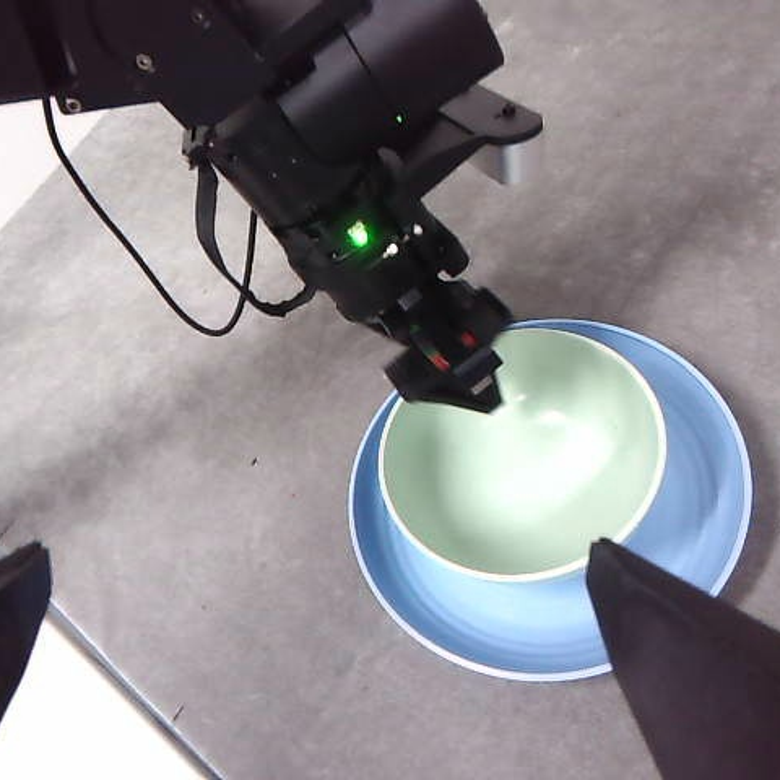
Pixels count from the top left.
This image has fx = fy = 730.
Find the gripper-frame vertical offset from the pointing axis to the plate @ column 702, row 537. down 4.6 inches
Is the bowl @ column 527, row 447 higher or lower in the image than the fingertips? higher
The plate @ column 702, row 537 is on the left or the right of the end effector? right
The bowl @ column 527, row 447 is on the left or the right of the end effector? right
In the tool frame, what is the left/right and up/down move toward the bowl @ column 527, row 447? right 4.5 inches, then down 4.2 inches
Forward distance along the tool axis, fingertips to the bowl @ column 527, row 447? 10.3 inches
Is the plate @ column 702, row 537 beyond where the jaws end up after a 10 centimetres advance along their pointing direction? yes
